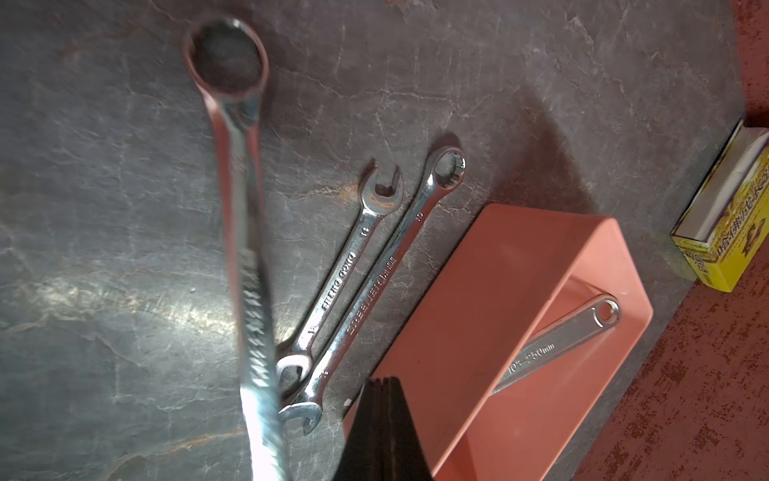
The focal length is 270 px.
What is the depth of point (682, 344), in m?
0.56
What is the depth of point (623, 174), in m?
0.30
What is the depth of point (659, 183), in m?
0.34
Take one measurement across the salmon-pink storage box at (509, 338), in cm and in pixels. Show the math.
Physical size: about 17.2 cm
Endpoints: (432, 285), (596, 398)
Size in pixels = sqrt((596 - 432)^2 + (398 - 285)^2) = 199 px
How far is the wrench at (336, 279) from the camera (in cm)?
17.3
